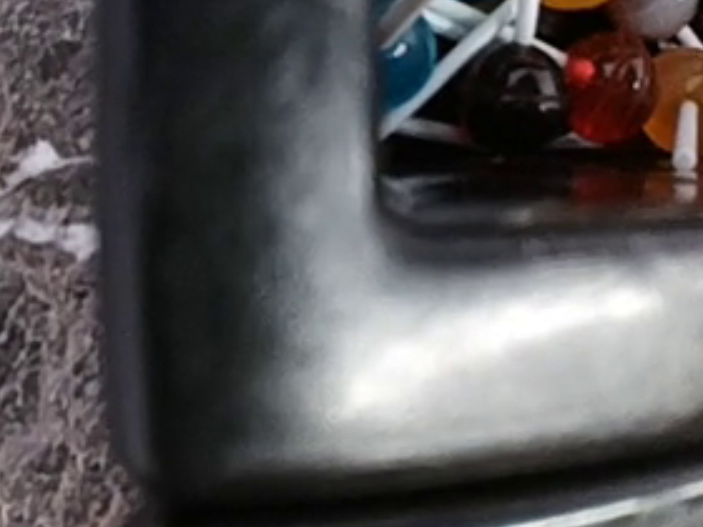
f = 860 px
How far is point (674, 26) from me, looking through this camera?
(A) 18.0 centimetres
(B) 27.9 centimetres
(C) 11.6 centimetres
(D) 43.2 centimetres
C
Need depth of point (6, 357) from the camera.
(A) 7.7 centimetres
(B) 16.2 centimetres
B
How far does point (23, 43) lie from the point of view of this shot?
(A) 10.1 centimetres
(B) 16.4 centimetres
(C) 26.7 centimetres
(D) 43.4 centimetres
B
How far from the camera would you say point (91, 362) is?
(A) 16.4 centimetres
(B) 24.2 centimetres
A
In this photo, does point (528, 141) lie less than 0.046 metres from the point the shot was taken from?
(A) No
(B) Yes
A
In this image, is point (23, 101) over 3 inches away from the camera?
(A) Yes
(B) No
A
